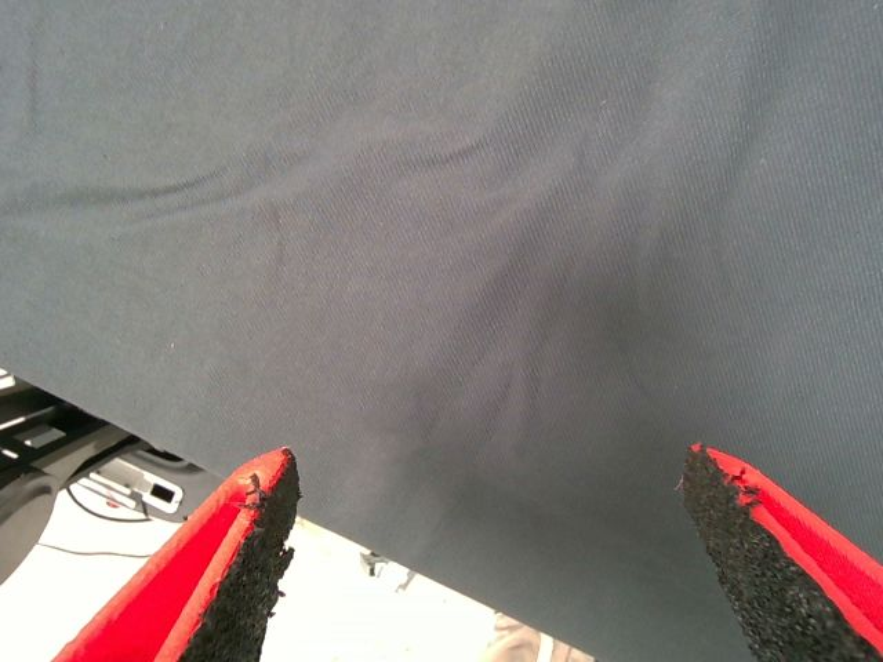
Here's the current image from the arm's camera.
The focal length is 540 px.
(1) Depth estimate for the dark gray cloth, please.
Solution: 152 millimeters.
